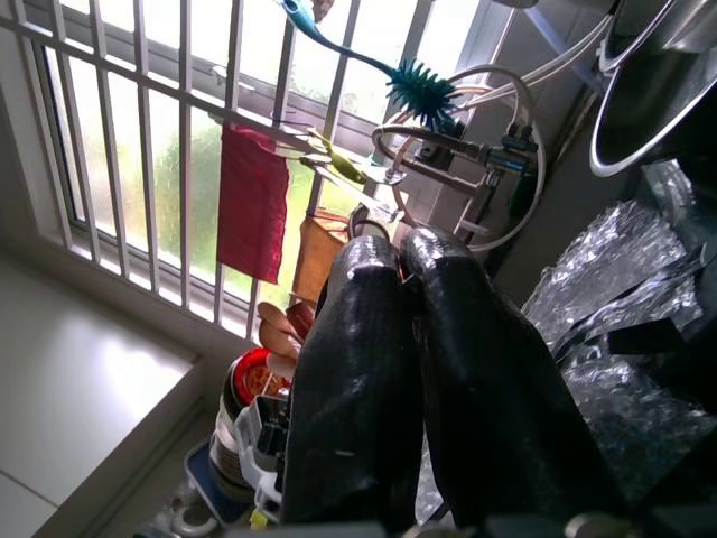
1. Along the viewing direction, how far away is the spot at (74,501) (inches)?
Around 40.9 inches
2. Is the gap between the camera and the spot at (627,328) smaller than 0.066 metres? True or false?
False
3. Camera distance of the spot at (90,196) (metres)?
Around 1.218 metres
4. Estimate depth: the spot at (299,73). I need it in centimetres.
Around 81.4 centimetres
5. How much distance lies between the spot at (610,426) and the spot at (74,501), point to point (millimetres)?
Around 1253 millimetres
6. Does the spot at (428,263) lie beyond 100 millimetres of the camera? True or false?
False
